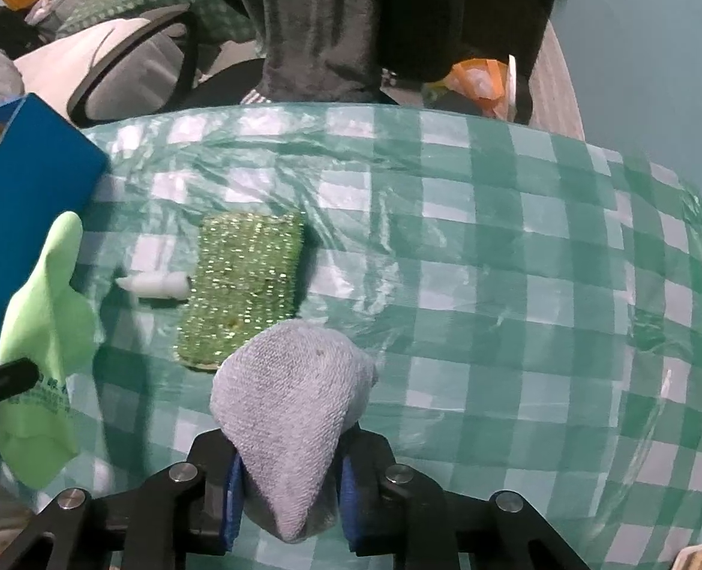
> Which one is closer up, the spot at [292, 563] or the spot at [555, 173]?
That's the spot at [292, 563].
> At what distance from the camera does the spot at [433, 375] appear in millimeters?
Estimated at 207 mm.
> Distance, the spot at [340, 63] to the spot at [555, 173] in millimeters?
The distance is about 371 mm.
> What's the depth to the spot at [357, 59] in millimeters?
The spot at [357, 59] sits about 449 mm away.
